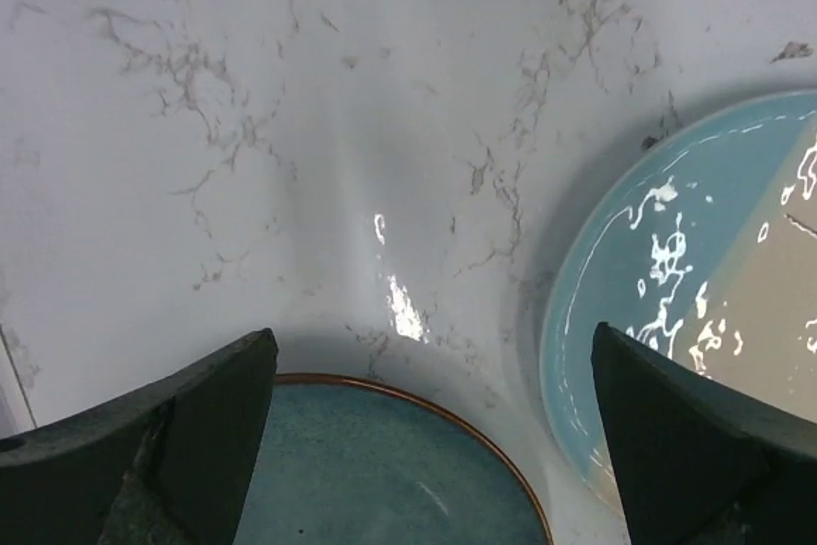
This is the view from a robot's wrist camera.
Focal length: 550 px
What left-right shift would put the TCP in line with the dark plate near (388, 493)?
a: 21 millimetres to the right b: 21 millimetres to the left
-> b
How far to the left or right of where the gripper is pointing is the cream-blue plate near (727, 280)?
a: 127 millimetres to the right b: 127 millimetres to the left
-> a
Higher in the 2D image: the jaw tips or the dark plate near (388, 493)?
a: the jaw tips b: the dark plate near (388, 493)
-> a
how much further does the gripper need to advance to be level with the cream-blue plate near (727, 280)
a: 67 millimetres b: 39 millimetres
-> a
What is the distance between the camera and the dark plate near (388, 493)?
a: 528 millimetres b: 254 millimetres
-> b
